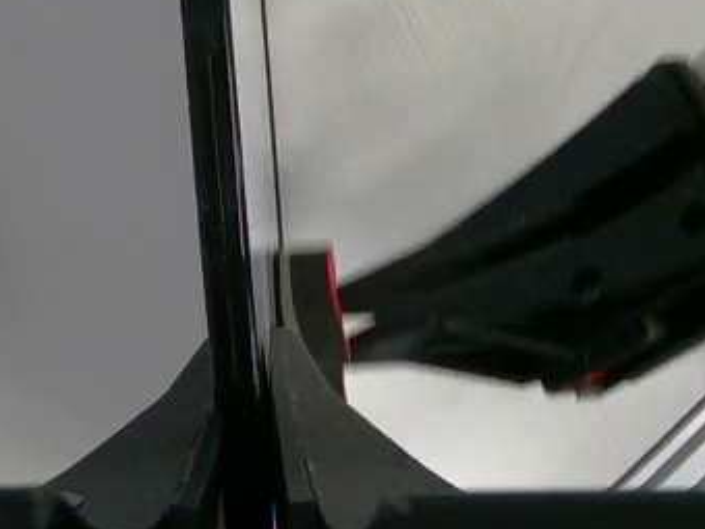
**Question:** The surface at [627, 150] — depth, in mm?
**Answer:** 243 millimetres.

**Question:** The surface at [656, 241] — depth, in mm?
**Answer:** 235 millimetres.

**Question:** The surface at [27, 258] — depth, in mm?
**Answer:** 340 millimetres.

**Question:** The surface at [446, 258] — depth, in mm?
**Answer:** 255 millimetres.

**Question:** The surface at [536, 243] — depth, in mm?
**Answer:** 254 millimetres.

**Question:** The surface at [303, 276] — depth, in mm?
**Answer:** 247 millimetres.

